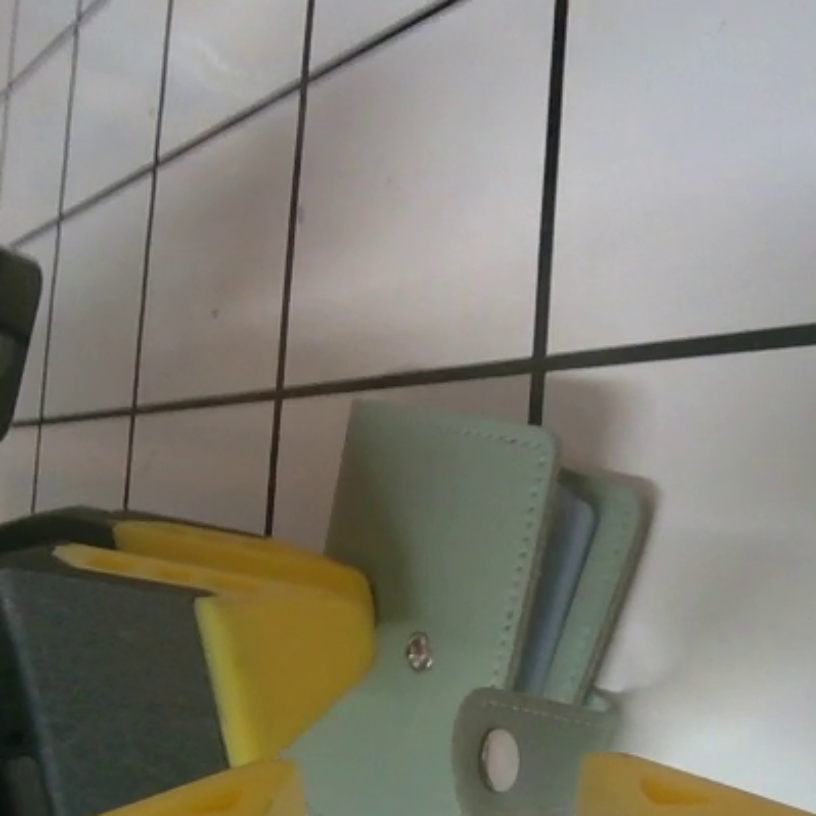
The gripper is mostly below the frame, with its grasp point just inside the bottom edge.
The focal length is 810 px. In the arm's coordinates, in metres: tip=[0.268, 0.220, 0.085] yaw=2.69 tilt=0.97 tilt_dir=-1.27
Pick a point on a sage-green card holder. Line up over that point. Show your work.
Sage-green card holder: at (444, 491)
Where the gripper would land: (730, 739)
Offset right in the image ≈ -0.051 m
Offset up in the image ≈ 0.050 m
Image right, in the arm's axes = (cos(yaw), sin(yaw)) = (cos(2.69), sin(2.69)) = (-0.900, 0.436)
Image up, in the arm's axes = (-sin(yaw), cos(yaw)) = (-0.436, -0.900)
Move = offset right · image right + offset up · image up = -0.051 · (-0.900, 0.436) + 0.050 · (-0.436, -0.900) = (0.024, -0.067) m
Target = tip + move = (0.268, 0.220) + (0.024, -0.067) = (0.292, 0.153) m
Length of the move = √(0.024² + (-0.067)²) = 0.071 m
Lined up before the move (within 0.02 m)? 0.071 ≥ 0.02, so no
